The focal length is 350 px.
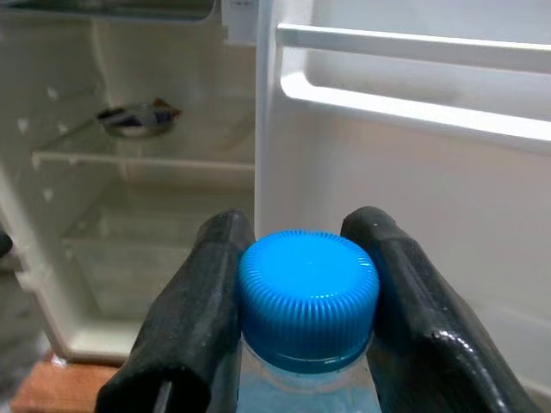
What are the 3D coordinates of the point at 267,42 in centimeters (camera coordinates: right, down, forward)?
(-0.6, -12.4, 26.3)

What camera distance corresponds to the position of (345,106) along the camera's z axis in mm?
261

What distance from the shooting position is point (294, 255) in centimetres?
7.5

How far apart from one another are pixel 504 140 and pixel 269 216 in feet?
0.702

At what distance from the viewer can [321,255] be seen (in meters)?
0.075

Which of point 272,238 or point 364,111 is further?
point 364,111

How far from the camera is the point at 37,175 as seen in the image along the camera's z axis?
0.592 meters

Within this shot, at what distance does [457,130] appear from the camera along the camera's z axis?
0.228 metres

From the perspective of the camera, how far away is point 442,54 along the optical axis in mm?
213

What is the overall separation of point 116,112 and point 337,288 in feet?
2.407

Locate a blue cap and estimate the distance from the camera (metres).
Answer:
(308,288), 0.066 metres

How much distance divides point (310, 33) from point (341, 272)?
0.749 ft

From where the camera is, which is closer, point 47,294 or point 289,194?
point 289,194

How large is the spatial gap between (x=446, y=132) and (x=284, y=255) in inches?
8.04

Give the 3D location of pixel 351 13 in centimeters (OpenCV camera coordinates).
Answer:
(6.1, -15.2, 27.2)

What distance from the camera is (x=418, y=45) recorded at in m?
0.217

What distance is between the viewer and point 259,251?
76 millimetres

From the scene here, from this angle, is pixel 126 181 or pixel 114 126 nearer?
pixel 114 126
